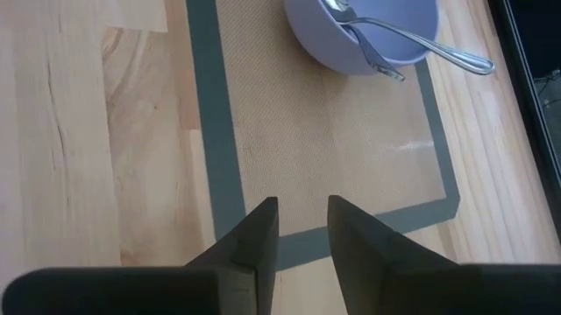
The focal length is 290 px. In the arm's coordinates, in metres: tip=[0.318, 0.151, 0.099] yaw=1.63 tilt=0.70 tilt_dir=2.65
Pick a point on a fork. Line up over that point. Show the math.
Fork: at (439, 51)
Spot straight below the gripper: (229, 215)
Offset right in the picture ~ 0.150 m
Offset up in the picture ~ 0.132 m
Picture right, in the arm's axes = (cos(yaw), sin(yaw)) = (cos(1.63), sin(1.63)) = (-0.059, 0.998)
Picture up, in the arm's axes = (-sin(yaw), cos(yaw)) = (-0.998, -0.059)
Move = offset right * picture right + offset up * picture up = 0.150 * (-0.059, 0.998) + 0.132 * (-0.998, -0.059) = (-0.141, 0.142) m
New position = tip + move = (0.318, 0.151) + (-0.141, 0.142) = (0.177, 0.293) m
Length of the move = sqrt((-0.141)**2 + 0.142**2) = 0.200 m
Lined up already (within 0.02 m)? 0.200 >= 0.02, so no
